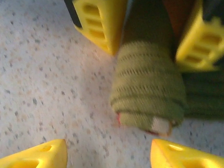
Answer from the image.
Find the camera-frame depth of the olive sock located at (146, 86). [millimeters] 106 mm
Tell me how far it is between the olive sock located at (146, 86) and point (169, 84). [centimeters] 1.3 cm
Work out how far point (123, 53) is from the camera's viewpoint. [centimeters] 12.2 cm
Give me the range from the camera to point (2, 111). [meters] 0.123 m
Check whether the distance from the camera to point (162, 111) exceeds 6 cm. yes
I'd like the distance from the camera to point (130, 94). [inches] 4.2 in
